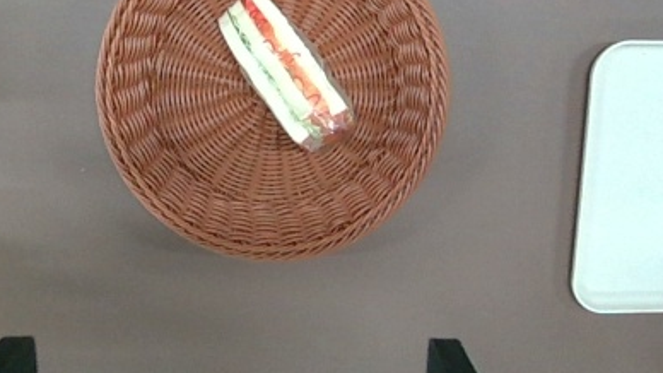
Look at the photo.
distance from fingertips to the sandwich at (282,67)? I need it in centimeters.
35.8 cm

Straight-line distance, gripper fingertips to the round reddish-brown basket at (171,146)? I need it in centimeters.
44.9 cm

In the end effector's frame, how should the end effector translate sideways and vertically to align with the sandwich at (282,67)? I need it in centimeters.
right 1.1 cm and up 4.6 cm

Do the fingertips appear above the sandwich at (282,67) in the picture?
no

